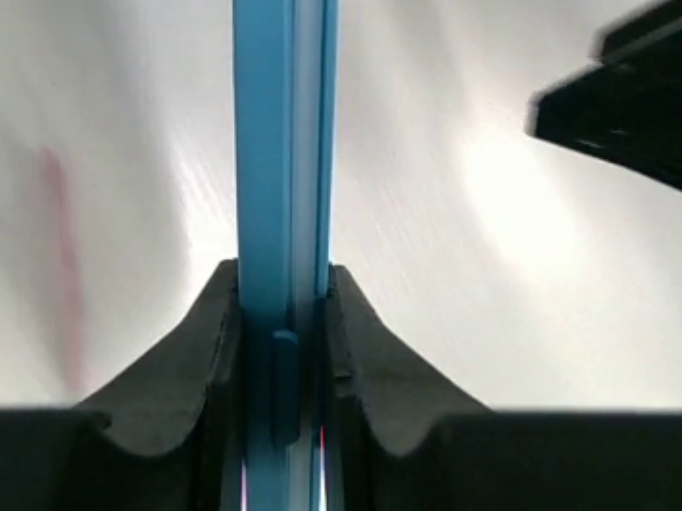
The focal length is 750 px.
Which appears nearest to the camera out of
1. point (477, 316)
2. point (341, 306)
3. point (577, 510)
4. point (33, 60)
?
point (577, 510)

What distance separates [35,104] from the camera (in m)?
0.287

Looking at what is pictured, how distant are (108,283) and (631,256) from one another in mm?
271

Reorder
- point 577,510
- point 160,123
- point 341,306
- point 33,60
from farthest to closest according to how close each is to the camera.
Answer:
point 160,123 > point 33,60 > point 341,306 > point 577,510

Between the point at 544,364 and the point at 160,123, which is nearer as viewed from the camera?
the point at 160,123

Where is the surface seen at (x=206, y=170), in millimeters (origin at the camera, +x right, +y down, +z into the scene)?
(-58, -37, 316)

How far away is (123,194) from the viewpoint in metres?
0.304

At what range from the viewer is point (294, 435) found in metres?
0.119

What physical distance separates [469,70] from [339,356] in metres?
0.289

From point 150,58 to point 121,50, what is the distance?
0.040ft

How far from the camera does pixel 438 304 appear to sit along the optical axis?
1.206 ft

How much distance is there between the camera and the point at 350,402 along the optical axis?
0.268 feet

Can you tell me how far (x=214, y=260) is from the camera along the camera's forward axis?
322 mm

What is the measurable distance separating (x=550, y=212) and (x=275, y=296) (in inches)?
11.89

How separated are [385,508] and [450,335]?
325mm

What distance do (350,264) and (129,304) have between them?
10.1 centimetres

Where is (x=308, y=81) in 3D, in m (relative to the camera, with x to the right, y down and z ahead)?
(-0.005, -0.024, 0.101)

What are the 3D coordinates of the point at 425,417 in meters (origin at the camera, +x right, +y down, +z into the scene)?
(0.008, 0.016, 0.077)

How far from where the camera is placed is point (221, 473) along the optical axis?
0.073 meters

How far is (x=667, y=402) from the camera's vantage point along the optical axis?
0.430 meters

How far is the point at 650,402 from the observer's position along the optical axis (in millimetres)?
426

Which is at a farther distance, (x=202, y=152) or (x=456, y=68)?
(x=456, y=68)

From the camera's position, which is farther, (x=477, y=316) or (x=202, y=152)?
(x=477, y=316)
